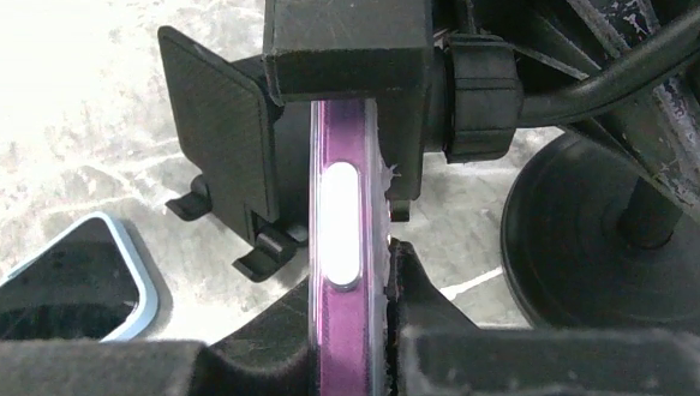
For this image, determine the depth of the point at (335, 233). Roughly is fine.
Its depth is about 8 cm.

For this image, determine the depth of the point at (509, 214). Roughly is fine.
Its depth is about 22 cm.

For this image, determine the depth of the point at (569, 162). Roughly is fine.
Its depth is about 22 cm.

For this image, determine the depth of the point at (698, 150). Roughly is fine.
Its depth is about 11 cm.

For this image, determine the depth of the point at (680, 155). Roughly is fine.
Its depth is about 11 cm.

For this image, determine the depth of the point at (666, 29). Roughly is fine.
Its depth is about 10 cm.

